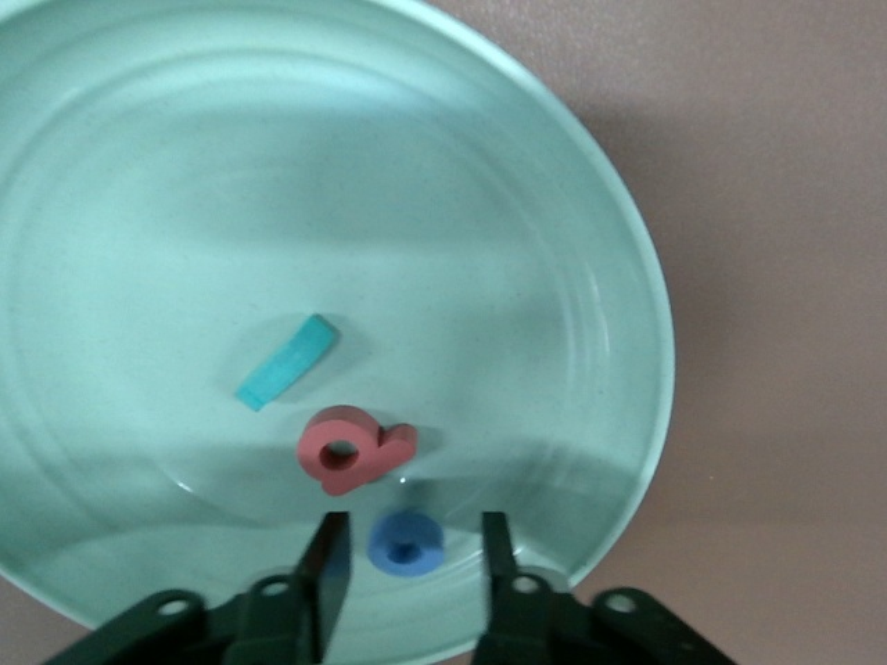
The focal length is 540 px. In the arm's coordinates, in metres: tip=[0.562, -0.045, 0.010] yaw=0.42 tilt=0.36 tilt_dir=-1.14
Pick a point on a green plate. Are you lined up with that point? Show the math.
Green plate: at (229, 169)
Spot straight below the gripper: (414, 534)
Error right in the image ~ -0.040 m
Error up in the image ~ 0.109 m
Image right, in the arm's axes = (cos(yaw), sin(yaw)) = (cos(0.42), sin(0.42)) = (0.913, 0.408)
Image up, in the arm's axes = (-sin(yaw), cos(yaw)) = (-0.408, 0.913)
Move = error right * image right + error up * image up = -0.040 * (0.913, 0.408) + 0.109 * (-0.408, 0.913) = (-0.081, 0.083) m
Goal = tip + move = (0.562, -0.045) + (-0.081, 0.083) = (0.481, 0.038) m
Distance to move = sqrt((-0.081)**2 + 0.083**2) = 0.116 m
Lined up (within 0.02 m)? 0.116 >= 0.02, so no
